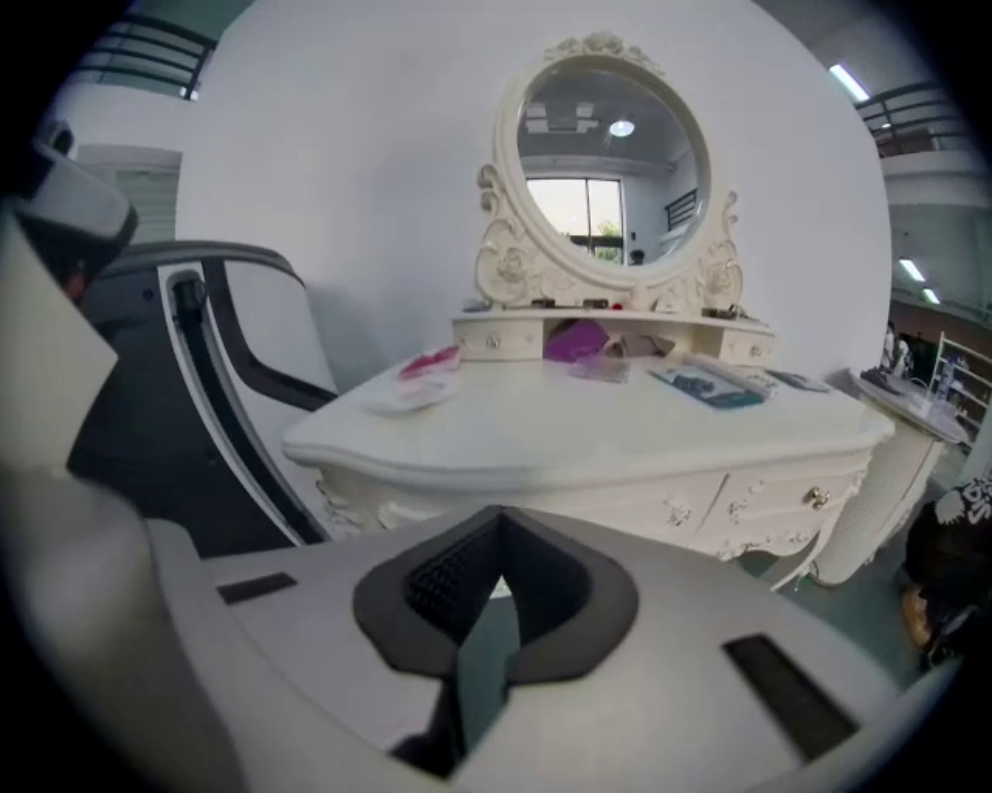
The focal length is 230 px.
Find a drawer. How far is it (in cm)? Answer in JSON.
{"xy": [498, 339], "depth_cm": 40.9}
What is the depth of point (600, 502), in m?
0.172
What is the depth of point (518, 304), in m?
0.488
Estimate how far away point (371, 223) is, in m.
0.470
